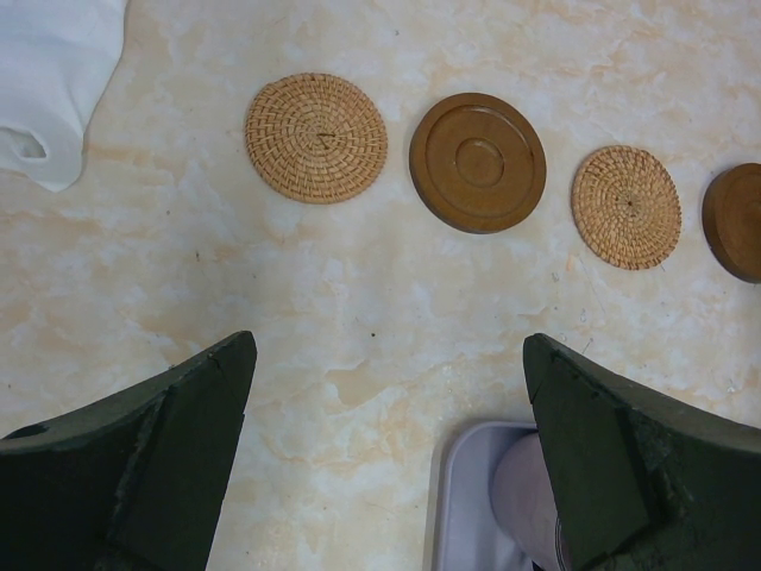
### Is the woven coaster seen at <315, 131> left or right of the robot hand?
Confirmed: left.

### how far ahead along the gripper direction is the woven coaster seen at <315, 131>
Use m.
Still 0.212 m.

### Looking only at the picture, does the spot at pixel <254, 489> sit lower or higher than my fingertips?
The spot at pixel <254, 489> is lower in the picture.

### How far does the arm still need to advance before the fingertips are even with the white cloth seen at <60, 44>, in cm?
Close to 21.2 cm.

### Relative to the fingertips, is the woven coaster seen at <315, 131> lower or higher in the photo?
The woven coaster seen at <315, 131> is higher in the photo.

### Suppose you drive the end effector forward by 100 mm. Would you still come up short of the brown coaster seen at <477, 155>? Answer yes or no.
Yes.

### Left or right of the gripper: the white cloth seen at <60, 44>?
Hmm, left.

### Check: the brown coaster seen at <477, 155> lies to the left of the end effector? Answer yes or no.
No.

